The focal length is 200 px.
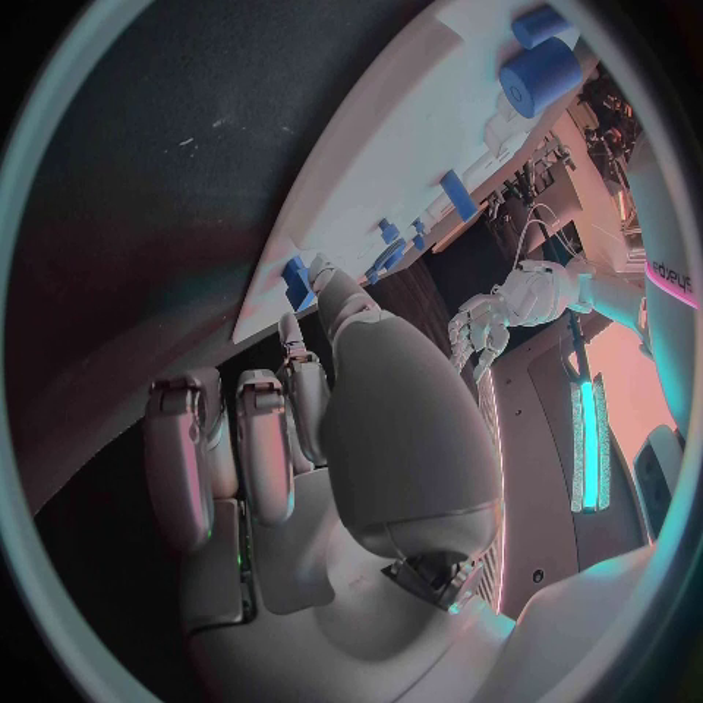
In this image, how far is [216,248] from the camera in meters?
0.081

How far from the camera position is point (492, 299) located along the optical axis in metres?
0.319

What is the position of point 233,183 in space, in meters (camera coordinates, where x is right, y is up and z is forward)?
(-0.046, 0.054, 0.061)

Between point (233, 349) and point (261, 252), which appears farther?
point (233, 349)

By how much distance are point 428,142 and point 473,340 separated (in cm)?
34.4

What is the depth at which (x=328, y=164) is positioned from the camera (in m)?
0.073

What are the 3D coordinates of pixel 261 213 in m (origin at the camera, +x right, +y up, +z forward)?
(-0.043, 0.056, 0.086)

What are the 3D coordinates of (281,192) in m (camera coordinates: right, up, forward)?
(-0.033, 0.064, 0.085)

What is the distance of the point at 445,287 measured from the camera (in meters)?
2.285

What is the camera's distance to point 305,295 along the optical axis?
0.128 meters

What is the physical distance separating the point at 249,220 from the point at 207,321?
7.1cm

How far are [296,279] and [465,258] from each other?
102.41 inches

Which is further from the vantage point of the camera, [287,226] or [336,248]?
[336,248]

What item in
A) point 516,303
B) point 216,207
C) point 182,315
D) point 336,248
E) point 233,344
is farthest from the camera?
point 516,303

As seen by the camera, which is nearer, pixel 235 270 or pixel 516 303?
pixel 235 270

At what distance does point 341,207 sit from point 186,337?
0.123 m

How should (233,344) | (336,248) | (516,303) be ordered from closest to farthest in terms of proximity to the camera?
(336,248), (233,344), (516,303)

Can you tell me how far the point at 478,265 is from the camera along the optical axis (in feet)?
6.554

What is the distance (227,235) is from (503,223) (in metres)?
2.639

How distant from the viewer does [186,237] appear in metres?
0.062

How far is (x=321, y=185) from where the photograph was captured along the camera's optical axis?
7.9cm

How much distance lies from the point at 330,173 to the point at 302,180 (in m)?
0.015

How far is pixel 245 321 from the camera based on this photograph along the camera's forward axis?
0.158m
